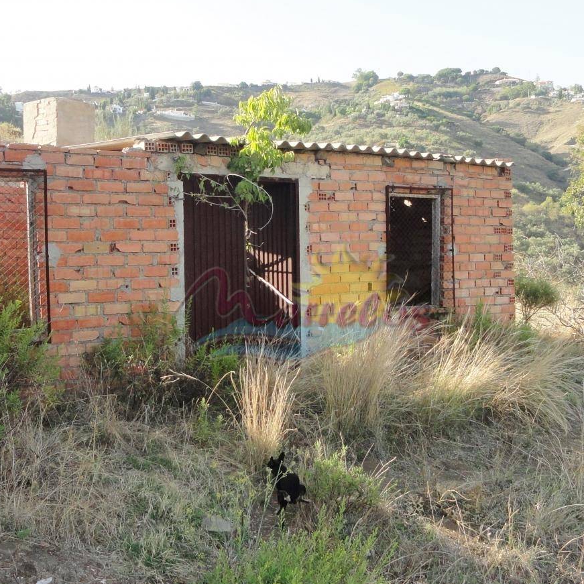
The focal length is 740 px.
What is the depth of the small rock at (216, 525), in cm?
438.3
